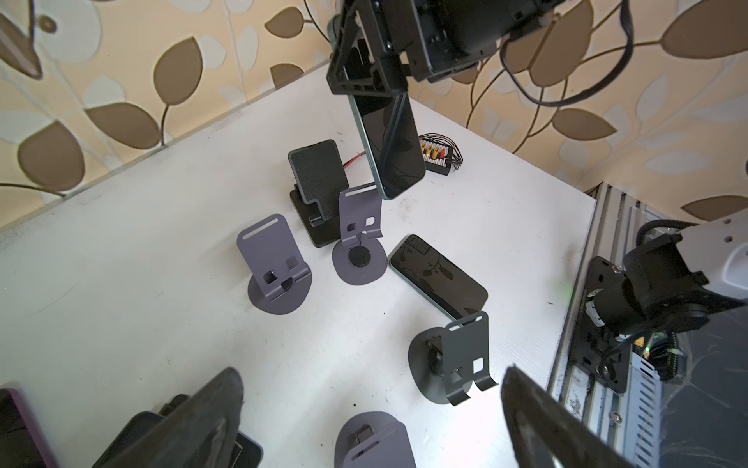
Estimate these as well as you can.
What advance is still needed to bring the fingertips level with the purple phone stand at x=361, y=227?
1) 13 cm
2) 26 cm
-> 2
Determine how far the end effector tips are from the flat phone at x=439, y=275.
1) 32 cm
2) 60 cm
-> 1
Does the purple phone stand at x=361, y=227 lie on the left-hand or right-hand side of the gripper?
1) right
2) left
-> 2
